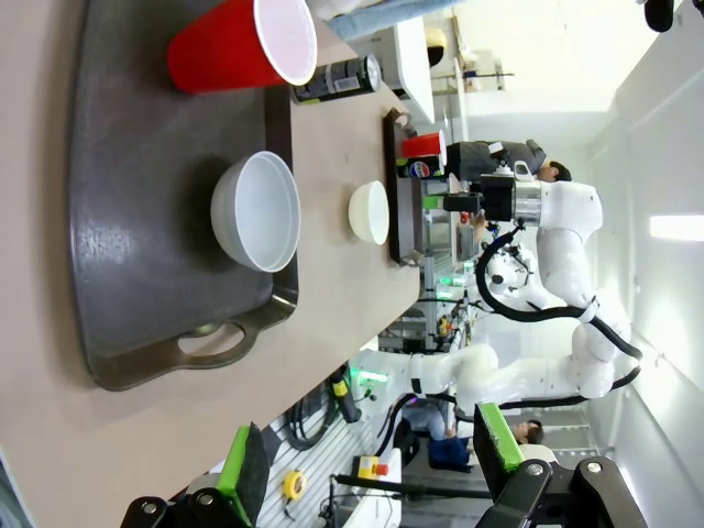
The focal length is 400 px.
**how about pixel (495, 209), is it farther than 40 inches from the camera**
No.

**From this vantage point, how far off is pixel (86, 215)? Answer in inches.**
About 9.1 inches.

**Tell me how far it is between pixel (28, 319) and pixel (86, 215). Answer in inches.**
About 3.3 inches.

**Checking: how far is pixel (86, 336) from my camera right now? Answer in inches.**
About 9.1 inches.

